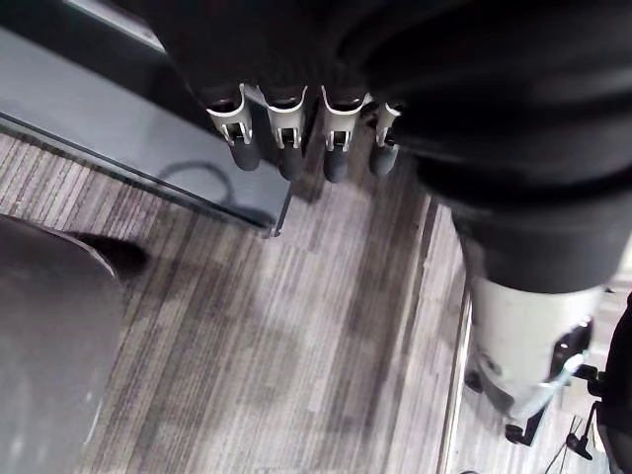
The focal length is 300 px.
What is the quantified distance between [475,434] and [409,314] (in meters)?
0.49

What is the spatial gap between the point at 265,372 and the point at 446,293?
568mm

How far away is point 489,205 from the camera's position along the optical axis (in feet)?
0.22

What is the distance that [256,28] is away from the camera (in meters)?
0.07

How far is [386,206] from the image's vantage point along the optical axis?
810 mm

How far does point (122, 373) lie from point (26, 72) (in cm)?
46.4

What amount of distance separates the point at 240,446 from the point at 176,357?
0.23 metres

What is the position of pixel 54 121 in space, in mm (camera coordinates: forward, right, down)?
(380, -342, -156)

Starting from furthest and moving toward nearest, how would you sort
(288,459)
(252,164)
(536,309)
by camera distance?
1. (288,459)
2. (252,164)
3. (536,309)

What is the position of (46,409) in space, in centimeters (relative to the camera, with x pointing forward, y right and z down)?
(15.5, -14.5, 8.5)

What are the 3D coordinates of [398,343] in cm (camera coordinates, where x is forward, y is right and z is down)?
(80.6, 19.4, 25.9)

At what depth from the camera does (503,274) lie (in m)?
0.08

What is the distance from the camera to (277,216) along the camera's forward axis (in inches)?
20.28

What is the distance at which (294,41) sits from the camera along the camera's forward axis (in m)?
0.07

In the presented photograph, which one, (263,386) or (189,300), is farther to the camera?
(263,386)

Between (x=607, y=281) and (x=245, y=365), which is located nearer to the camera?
(x=607, y=281)

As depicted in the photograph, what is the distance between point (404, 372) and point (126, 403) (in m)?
0.63

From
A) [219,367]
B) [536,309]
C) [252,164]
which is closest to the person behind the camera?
[536,309]

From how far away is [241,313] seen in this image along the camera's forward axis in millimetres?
620

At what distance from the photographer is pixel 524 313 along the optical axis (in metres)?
0.09

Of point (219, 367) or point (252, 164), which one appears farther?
point (219, 367)

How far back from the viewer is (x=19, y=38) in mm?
363

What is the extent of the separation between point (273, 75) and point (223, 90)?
0.99 inches
